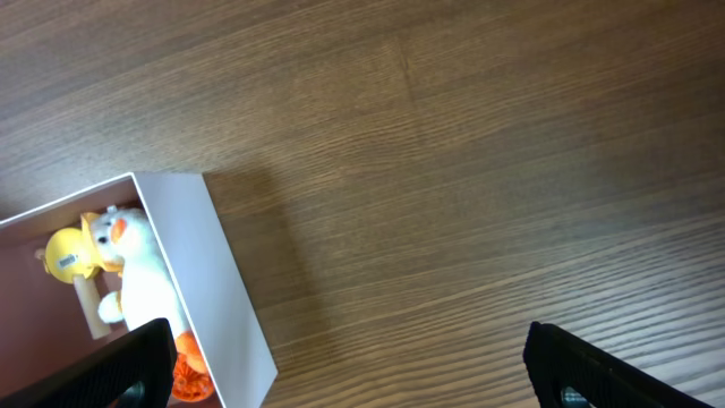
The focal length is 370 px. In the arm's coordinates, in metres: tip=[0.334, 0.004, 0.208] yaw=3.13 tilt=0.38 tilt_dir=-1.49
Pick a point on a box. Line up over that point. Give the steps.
Box: at (47, 340)
Going straight down, the gripper lands at: (370, 231)
Gap right in the picture ≈ -0.294 m
Gap up in the picture ≈ -0.102 m
Picture right, in the arm's axes = (cos(yaw), sin(yaw)) = (cos(3.13), sin(3.13)) = (-1.000, 0.012)
Picture up, in the arm's axes = (-sin(yaw), cos(yaw)) = (-0.012, -1.000)
Move = gap right · picture right + gap up · picture up = -0.294 · (-1.000, 0.012) + (-0.102) · (-0.012, -1.000) = (0.295, 0.098) m
New position = tip + move = (0.334, 0.004) + (0.295, 0.098) = (0.629, 0.102) m
Length of the move = √(0.295² + 0.098²) = 0.311 m
Lined up to begin with (within 0.02 m)? 0.311 ≥ 0.02, so no
